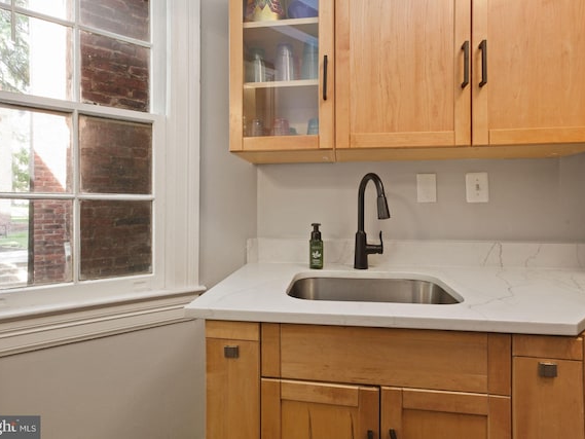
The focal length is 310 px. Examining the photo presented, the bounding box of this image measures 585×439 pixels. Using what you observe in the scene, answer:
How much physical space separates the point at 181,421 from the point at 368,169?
134 cm

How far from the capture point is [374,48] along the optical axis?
3.49ft

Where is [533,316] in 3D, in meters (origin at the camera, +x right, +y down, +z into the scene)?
(0.56, 0.22, 0.71)

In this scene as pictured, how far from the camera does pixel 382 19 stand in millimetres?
1056

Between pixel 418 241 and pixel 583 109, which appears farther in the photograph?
pixel 418 241

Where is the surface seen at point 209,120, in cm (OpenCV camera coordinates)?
(-36, -43, 136)

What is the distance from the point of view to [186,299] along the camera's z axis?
1.29m

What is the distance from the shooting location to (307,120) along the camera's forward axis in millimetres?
1153

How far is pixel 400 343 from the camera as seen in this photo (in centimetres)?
75

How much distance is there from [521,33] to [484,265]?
87cm

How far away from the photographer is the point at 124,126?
4.00ft

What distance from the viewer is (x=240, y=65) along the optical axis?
114 centimetres

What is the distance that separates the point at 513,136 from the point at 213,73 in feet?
3.89

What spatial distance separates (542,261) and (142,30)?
6.22 ft

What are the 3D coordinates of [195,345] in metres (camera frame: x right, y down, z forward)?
(-0.41, 0.53, 1.32)

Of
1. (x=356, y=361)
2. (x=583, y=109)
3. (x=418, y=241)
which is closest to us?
(x=356, y=361)

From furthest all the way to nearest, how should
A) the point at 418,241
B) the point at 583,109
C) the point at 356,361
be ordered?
the point at 418,241
the point at 583,109
the point at 356,361

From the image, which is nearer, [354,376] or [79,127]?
[354,376]

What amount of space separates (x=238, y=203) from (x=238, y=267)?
300 millimetres

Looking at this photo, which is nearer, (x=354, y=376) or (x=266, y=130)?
(x=354, y=376)

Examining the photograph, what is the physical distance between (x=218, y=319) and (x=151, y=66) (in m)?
1.06

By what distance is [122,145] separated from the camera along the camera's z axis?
122 centimetres

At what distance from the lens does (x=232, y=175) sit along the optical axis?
56.1 inches
